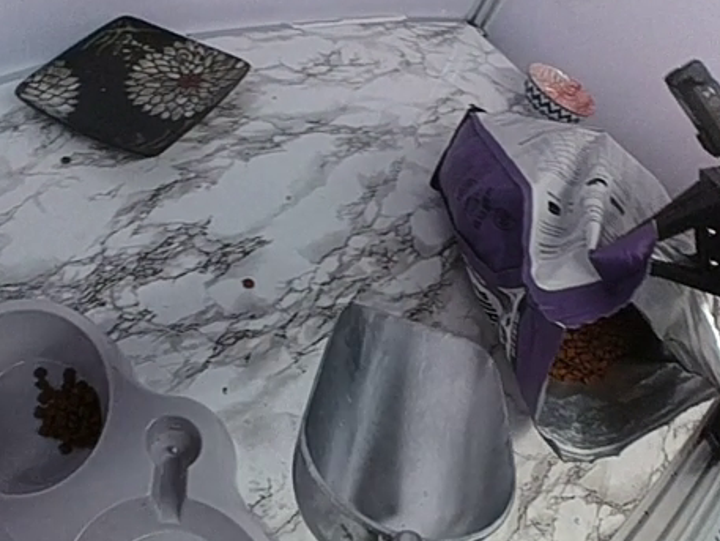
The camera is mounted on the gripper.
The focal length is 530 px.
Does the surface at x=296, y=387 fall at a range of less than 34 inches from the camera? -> yes
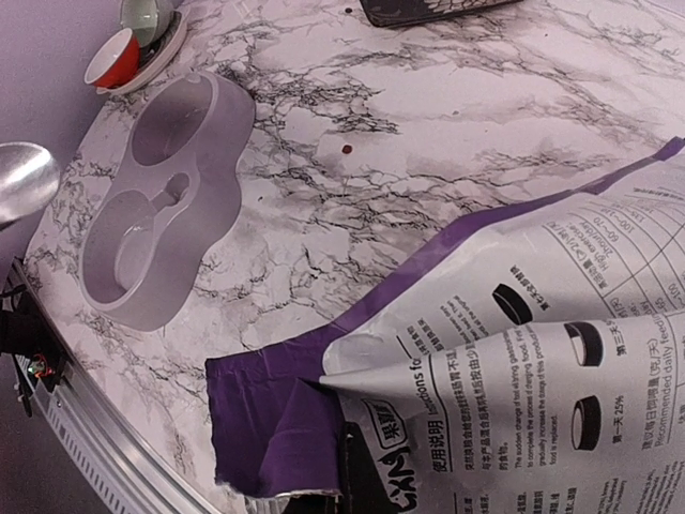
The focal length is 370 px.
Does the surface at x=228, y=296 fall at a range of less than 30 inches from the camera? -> yes
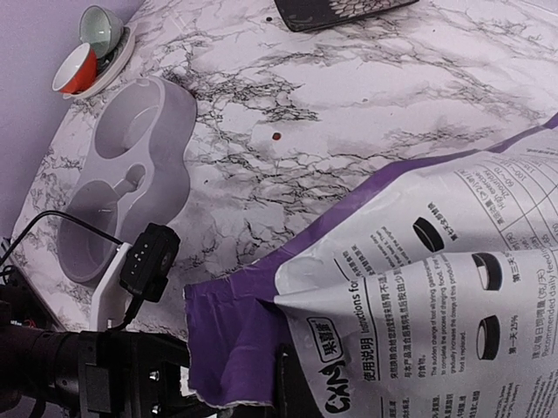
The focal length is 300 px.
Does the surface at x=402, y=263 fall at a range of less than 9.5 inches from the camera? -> yes
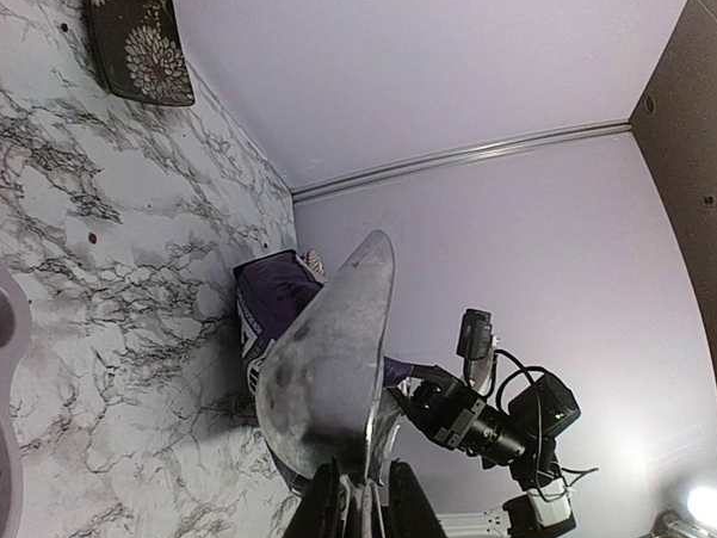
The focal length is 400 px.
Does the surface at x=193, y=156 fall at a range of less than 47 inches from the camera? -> yes
